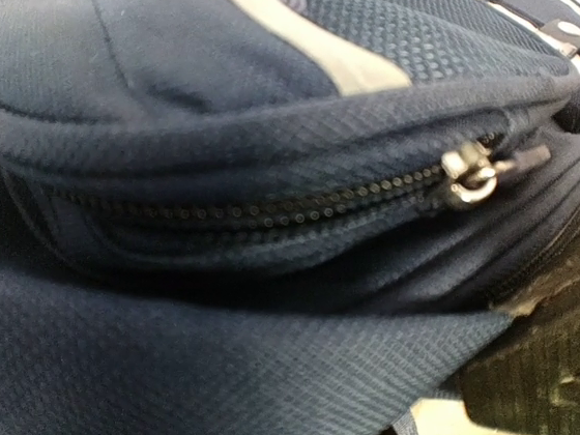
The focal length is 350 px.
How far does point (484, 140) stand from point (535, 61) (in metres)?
0.050

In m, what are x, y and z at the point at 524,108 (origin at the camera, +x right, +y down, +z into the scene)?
(0.040, -0.019, 0.048)

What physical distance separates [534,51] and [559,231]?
5.6 cm

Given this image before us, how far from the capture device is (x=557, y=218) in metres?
0.062

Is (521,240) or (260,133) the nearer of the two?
(260,133)

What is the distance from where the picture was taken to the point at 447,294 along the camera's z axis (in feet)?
0.155

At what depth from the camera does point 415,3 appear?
3.46 inches

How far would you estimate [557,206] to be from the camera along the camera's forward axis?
0.063 meters

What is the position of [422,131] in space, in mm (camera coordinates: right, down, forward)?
(15, -10, 38)

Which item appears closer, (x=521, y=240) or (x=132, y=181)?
(x=132, y=181)

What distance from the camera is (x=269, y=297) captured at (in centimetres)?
4.7

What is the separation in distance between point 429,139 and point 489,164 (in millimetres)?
14

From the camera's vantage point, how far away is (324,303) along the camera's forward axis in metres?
0.047

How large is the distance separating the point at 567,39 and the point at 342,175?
18.8 centimetres

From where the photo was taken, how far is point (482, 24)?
3.36 inches

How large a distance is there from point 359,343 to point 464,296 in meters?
0.026

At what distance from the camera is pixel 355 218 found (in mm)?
42

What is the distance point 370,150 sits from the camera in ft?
0.119

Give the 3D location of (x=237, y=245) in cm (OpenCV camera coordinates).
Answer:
(-0.6, 0.3, 4.0)

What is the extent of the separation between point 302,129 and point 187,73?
0.016 m

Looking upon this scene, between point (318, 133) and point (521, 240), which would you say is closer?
point (318, 133)
